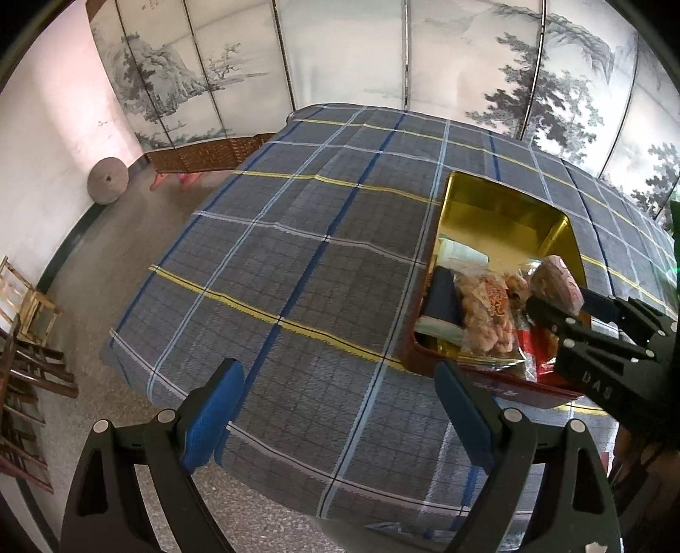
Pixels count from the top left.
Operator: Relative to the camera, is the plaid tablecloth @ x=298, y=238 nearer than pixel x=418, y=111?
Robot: yes
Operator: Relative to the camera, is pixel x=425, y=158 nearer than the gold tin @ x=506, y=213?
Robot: no
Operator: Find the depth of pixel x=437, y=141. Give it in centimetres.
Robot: 41.6 centimetres
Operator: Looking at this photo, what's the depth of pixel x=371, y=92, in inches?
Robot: 33.5 inches
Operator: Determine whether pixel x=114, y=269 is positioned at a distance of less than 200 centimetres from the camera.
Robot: yes
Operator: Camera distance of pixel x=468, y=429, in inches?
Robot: 2.9 inches
